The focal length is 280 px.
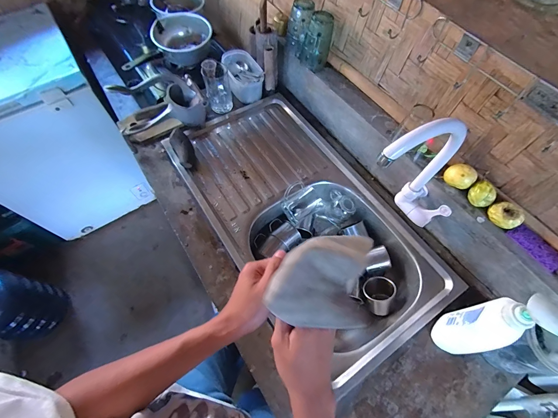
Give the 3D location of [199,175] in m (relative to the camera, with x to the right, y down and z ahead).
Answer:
(-0.212, -0.090, 0.752)

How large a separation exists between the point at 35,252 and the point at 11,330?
431mm

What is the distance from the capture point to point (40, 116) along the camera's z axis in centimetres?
102.3

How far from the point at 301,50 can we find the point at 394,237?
567 millimetres

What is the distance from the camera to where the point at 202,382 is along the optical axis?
0.583m

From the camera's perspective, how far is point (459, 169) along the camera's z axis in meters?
0.589

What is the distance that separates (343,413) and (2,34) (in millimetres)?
1777

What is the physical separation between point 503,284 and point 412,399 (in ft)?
0.988

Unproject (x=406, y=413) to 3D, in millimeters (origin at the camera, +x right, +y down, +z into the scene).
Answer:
(233, 374, 513)

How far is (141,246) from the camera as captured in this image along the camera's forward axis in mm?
1593

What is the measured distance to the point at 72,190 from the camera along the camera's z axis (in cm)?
139.2

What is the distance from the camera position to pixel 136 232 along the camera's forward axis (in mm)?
1632

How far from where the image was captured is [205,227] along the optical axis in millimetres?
683

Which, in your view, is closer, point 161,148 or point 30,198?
point 161,148

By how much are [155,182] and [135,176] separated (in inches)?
33.28

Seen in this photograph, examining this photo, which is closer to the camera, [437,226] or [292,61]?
[437,226]

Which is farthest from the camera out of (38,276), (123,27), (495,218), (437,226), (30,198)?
(38,276)

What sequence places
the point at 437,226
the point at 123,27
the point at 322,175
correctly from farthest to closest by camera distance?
1. the point at 123,27
2. the point at 322,175
3. the point at 437,226

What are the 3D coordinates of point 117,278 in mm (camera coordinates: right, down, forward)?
(-866, 375, 1504)

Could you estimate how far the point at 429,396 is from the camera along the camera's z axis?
523 millimetres

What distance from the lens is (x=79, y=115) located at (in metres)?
1.102

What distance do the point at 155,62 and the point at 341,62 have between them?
2.030ft
